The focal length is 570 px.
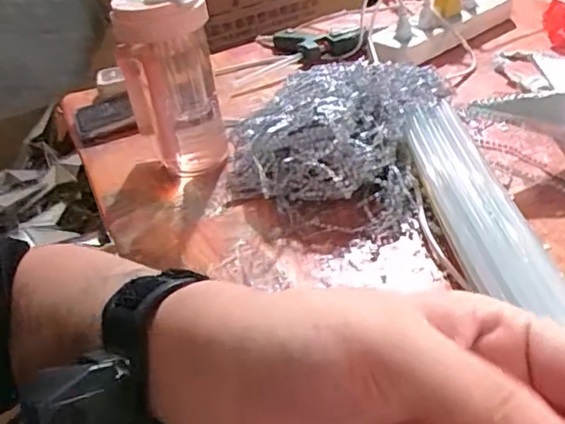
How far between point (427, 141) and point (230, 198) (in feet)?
0.63

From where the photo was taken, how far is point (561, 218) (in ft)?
1.49

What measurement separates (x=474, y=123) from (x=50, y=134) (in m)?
1.32

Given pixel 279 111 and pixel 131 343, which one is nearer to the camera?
pixel 131 343

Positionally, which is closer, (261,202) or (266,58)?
(261,202)

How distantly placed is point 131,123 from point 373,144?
0.32m

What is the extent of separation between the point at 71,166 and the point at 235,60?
0.72 metres

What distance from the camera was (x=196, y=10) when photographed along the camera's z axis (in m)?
0.49

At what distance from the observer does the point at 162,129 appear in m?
0.57

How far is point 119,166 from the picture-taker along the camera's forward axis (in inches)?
24.65

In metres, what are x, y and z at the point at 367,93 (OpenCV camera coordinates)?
(0.079, -0.112, 0.530)

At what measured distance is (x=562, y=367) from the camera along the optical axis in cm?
15.7

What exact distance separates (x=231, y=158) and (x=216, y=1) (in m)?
1.31

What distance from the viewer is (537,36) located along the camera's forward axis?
75.1 cm

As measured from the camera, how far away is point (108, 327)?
0.25 m

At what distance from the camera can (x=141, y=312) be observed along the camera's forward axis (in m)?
0.23

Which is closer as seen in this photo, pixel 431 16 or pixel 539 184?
pixel 539 184

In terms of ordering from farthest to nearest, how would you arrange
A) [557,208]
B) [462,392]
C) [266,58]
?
[266,58] > [557,208] > [462,392]

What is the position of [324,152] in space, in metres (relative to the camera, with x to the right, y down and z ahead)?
(0.036, -0.051, 0.484)

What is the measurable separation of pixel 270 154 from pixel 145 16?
0.531 ft

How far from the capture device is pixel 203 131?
0.65m

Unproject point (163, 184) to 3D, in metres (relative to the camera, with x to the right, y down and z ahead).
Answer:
(-0.124, -0.028, 0.589)

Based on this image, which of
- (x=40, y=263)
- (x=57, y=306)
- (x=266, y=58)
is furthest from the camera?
(x=266, y=58)
